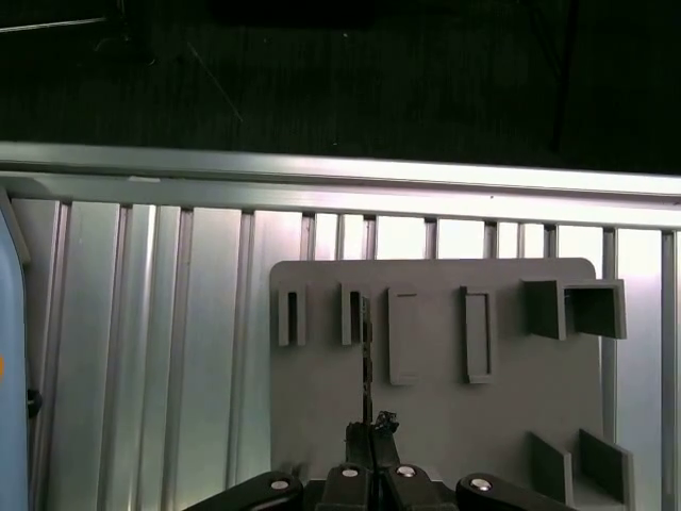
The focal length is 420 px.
The spot at pixel (x=203, y=157) appears at a camera distance of 270 millimeters.
The table at (x=161, y=320) appears at a camera distance of 264 millimeters.
The spot at pixel (x=65, y=102) appears at a camera distance of 1062 millimeters.
The spot at pixel (x=277, y=45) appears at a camera distance of 1081 millimeters.
